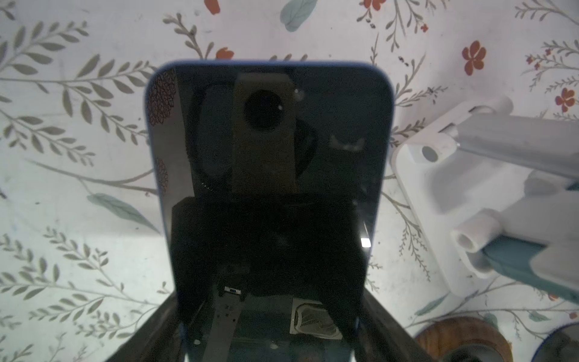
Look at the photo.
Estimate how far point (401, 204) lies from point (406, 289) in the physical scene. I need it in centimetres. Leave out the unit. 5.8
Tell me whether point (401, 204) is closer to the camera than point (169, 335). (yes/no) no
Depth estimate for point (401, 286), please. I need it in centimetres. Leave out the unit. 13.9
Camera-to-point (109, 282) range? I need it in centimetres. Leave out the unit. 11.9
